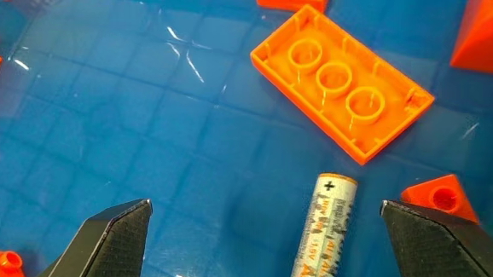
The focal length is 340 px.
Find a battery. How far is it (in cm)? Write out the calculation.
Pixel: (319, 252)
Opposite edges: (302, 238), (341, 249)
Apparent size = √((341 − 302)² + (249 − 238)²) = 41 px
Actual size ≈ 1.3 cm
Depth = focal length × actual size ÷ apparent size = 340 × 1.3 ÷ 41 = 10.8 cm
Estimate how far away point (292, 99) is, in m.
0.14
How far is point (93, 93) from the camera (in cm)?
17.5
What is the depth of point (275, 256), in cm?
12.7
